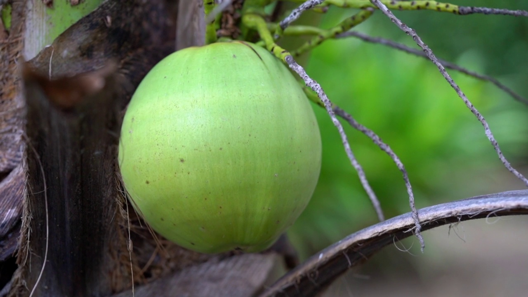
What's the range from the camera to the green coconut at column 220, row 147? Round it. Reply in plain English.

It's roughly 25 inches from the lens.

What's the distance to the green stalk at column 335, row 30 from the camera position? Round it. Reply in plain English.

31 inches from the camera.

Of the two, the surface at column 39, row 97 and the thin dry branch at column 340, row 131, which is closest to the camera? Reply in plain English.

The closer one is the surface at column 39, row 97.

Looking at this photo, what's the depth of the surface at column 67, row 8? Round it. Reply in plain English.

Somewhere near 29 inches.

